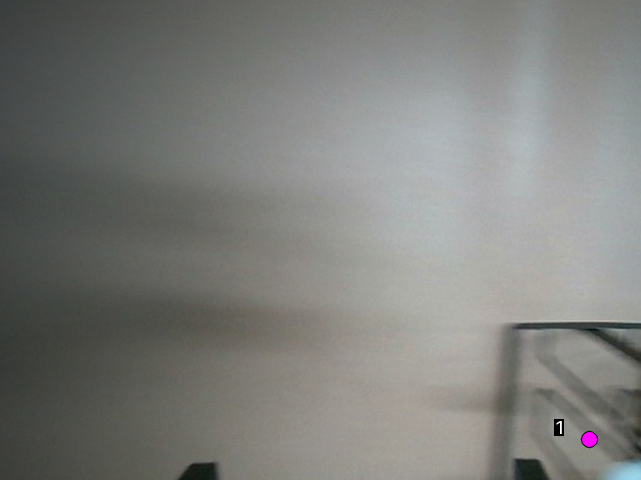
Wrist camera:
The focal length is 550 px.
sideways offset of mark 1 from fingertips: right by 17.0 centimeters
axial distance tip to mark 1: 29.5 centimeters
